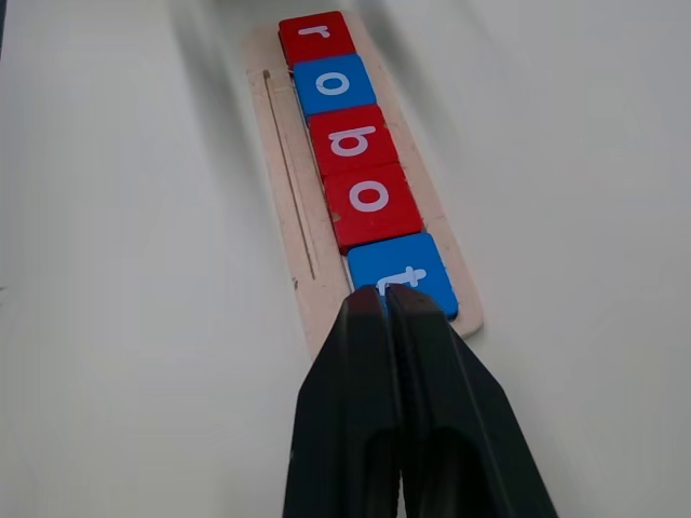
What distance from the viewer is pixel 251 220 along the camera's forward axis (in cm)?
16.2

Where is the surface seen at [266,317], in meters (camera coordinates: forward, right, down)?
(0.146, -0.025, 0.020)

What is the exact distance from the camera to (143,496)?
0.407ft

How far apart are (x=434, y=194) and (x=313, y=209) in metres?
0.045

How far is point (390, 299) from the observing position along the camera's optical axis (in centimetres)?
8.5

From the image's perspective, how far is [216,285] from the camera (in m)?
0.151

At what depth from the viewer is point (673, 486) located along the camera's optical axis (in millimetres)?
123

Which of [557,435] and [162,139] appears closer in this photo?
[557,435]

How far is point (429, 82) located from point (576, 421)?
0.147 meters

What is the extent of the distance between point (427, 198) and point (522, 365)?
0.065m

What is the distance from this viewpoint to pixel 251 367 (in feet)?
0.455

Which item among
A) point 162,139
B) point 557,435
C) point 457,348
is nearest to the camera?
point 457,348

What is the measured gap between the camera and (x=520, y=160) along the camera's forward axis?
17.2cm

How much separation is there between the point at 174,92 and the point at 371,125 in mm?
95

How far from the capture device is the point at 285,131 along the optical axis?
0.551 ft

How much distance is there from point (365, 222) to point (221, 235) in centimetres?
5.5

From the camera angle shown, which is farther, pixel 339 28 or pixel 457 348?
pixel 339 28

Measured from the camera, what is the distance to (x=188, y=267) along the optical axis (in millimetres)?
154

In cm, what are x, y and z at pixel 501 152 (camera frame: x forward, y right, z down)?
(17.4, 6.6, -4.3)

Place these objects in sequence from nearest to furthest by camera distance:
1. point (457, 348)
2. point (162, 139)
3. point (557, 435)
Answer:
point (457, 348)
point (557, 435)
point (162, 139)

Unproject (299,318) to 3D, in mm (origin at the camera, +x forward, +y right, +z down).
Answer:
(143, -14, 20)

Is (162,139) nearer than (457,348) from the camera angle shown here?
No

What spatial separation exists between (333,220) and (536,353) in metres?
0.080
